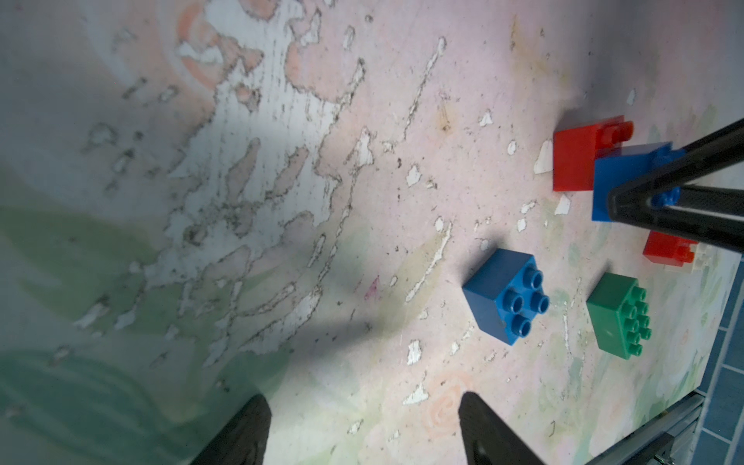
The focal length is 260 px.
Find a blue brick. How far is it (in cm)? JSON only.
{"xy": [505, 296], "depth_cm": 12.0}
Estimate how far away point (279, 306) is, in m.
0.09
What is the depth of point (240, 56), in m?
0.07
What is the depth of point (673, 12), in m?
0.18
